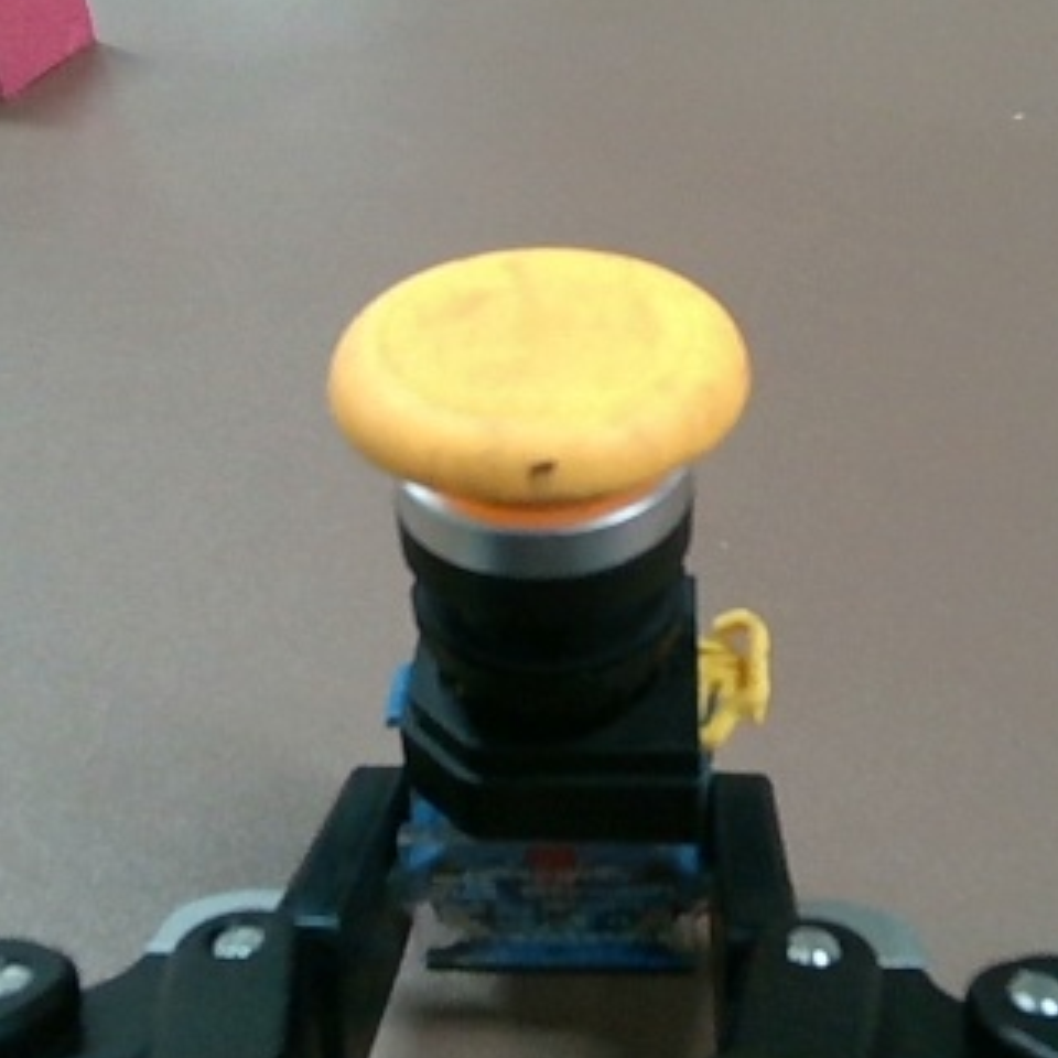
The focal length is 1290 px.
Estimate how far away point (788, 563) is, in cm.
22.1
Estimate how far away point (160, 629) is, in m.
0.21
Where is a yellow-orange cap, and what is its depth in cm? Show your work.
Location: (520, 378)
Edge pixels: (332, 378), (748, 378)
Span in the image = 748 - 332 = 416 px
Real span ~ 3.6 cm
Distance from the camera = focal length * real span / span in the image = 1290 * 3.6 / 416 = 11.2 cm
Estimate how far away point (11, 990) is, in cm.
10.7
